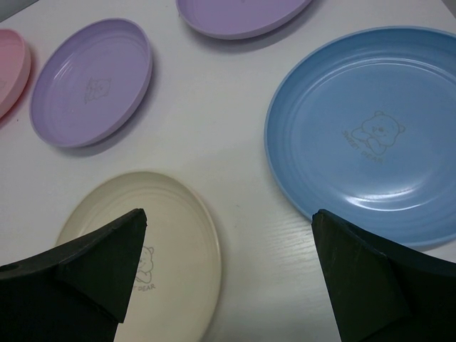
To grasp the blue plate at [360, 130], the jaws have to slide right.
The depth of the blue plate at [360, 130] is 25.6 cm.
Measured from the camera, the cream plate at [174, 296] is 26.3 cm away.
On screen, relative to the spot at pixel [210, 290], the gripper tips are higher.
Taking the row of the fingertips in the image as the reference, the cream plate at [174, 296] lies below it.
